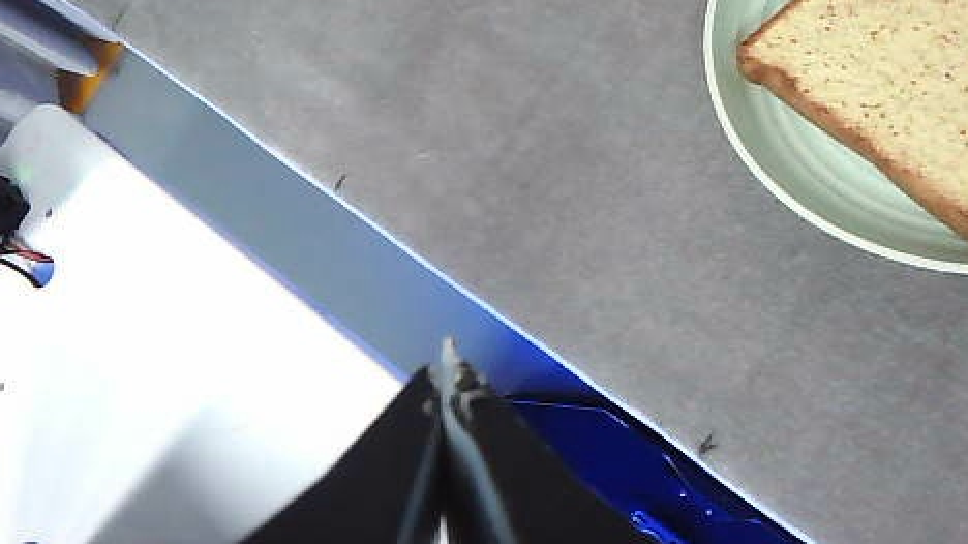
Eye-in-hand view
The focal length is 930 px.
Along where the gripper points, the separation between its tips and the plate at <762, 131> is 23.3 cm.
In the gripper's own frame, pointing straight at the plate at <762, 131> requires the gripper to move down.
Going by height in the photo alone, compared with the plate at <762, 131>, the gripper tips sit lower.
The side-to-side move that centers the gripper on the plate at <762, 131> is 12.3 cm to the right.
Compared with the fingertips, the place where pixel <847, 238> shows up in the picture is higher.
